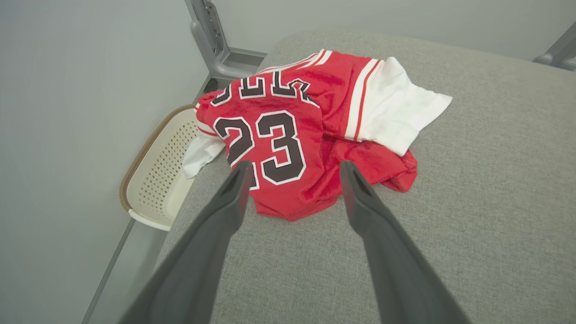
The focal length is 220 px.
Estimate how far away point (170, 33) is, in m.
0.54
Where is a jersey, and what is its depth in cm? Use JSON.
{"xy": [314, 85], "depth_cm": 24.3}
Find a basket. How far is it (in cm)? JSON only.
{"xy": [155, 188], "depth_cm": 54.3}
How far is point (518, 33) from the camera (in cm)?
51.0
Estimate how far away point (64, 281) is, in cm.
37.1
